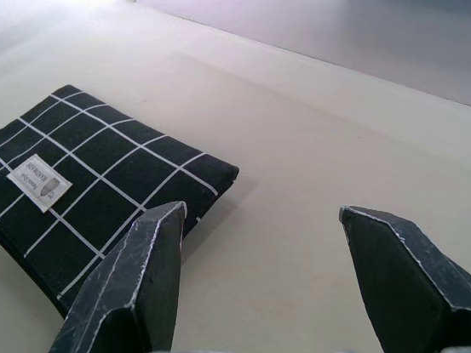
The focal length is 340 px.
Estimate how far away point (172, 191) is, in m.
0.199
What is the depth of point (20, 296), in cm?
19.0
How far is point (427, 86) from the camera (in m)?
0.243
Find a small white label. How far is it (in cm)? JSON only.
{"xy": [43, 185], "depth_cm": 21.8}
